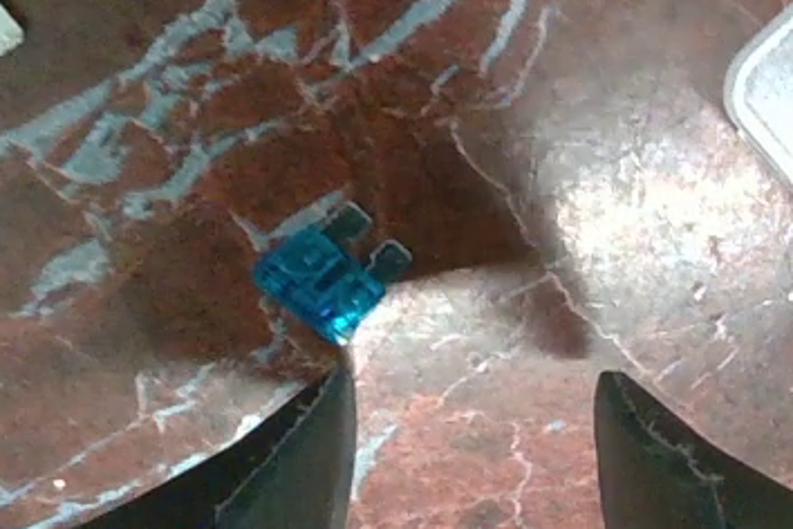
(1) Compute the lateral displacement of the blue fuse from the center of the fingertips. Give it in cm. A rough figure will do.
Solution: left: 2 centimetres
